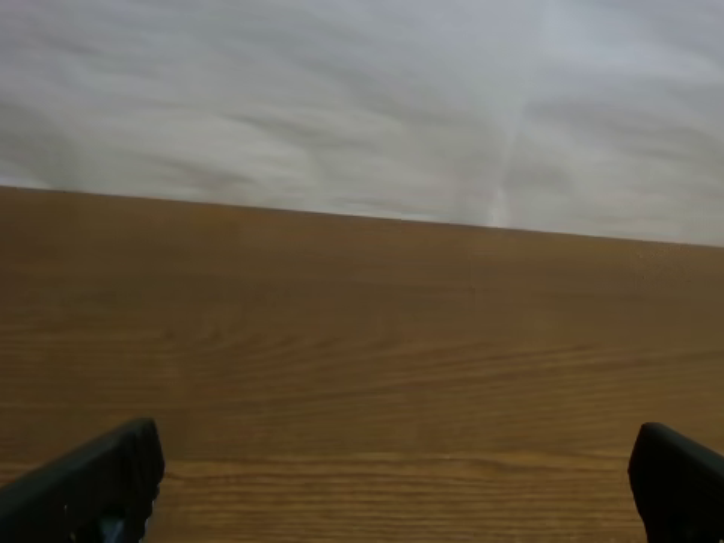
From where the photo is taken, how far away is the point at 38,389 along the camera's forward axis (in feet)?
1.093

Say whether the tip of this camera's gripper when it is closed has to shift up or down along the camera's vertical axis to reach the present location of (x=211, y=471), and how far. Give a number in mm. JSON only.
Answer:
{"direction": "down", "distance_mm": 82}

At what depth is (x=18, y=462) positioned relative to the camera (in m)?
0.285

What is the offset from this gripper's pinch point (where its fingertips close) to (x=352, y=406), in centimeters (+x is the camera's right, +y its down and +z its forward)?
(-1.2, 6.0, 25.4)

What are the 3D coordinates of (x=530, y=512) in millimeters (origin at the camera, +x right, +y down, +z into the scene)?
(102, 146, 289)

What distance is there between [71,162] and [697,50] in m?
0.770

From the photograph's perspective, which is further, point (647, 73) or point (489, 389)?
point (647, 73)

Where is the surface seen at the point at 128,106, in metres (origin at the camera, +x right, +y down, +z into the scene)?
(-0.260, -0.186, 0.563)

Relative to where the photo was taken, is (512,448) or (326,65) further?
(326,65)

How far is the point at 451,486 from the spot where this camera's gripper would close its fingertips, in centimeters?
23.1

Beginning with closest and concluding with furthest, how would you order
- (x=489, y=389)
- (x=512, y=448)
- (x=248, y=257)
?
(x=512, y=448) < (x=489, y=389) < (x=248, y=257)

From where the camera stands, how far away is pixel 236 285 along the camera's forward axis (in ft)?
1.542

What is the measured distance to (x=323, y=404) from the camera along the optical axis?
0.349m

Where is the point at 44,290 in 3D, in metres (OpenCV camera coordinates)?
(-0.270, 0.016, 0.430)

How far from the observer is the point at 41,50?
1.727ft

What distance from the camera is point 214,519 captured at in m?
0.266

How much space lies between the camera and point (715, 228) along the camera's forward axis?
71.5 cm

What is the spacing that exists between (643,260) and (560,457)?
0.432 metres

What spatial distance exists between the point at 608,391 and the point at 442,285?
0.191 metres

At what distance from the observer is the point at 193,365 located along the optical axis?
0.369 meters

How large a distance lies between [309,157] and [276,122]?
56mm

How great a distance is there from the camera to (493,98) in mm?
590

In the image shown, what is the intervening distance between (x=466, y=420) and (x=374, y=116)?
0.386 meters

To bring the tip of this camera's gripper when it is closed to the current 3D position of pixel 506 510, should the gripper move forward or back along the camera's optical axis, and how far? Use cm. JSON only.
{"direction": "forward", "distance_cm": 19.2}

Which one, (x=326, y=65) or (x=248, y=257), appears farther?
(x=326, y=65)

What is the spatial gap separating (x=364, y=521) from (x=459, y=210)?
1.537 feet

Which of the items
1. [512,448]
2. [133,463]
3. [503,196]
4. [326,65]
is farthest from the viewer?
[503,196]
